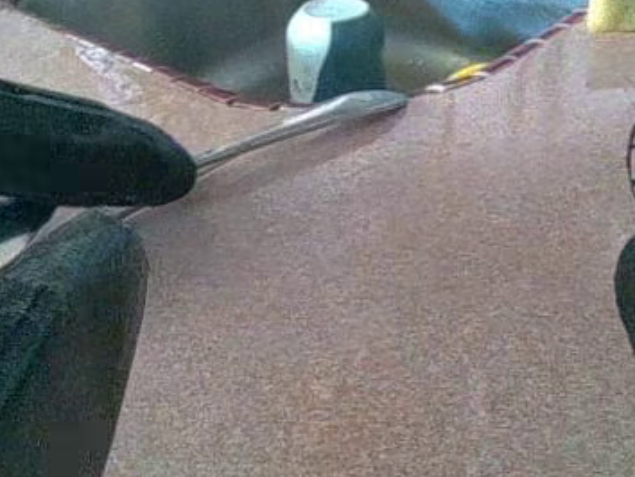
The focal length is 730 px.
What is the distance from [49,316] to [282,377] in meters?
0.104

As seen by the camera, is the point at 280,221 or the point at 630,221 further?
the point at 280,221

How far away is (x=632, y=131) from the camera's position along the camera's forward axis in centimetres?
23.2

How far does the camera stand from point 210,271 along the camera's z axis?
0.209 m

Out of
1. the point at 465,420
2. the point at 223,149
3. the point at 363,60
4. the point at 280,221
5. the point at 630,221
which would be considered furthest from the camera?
the point at 363,60

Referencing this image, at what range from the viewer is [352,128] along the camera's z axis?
26.2 cm

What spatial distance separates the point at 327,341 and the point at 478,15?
46.6cm

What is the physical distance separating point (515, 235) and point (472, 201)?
2.0 cm

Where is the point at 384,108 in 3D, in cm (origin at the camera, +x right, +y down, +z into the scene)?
(2.5, -4.9, 26.7)

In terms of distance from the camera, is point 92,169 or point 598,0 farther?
point 598,0

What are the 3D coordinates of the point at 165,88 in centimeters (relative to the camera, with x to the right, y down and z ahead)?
(-6.7, -6.7, 31.9)

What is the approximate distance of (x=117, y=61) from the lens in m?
0.356

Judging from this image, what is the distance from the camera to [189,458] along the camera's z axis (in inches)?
6.24

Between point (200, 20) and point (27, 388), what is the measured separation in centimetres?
61.5

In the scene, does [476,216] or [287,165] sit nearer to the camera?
[476,216]

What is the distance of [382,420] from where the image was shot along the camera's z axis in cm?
15.7

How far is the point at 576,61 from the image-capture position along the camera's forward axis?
0.912 ft

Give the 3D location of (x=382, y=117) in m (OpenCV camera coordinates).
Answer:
(0.024, -0.045, 0.265)

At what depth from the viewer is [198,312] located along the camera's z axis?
19.6cm

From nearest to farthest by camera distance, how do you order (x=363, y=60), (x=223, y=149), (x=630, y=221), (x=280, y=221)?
1. (x=630, y=221)
2. (x=280, y=221)
3. (x=223, y=149)
4. (x=363, y=60)

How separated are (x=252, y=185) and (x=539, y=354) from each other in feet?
0.377

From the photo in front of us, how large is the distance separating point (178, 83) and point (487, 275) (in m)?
0.187

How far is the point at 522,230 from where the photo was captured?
199 mm
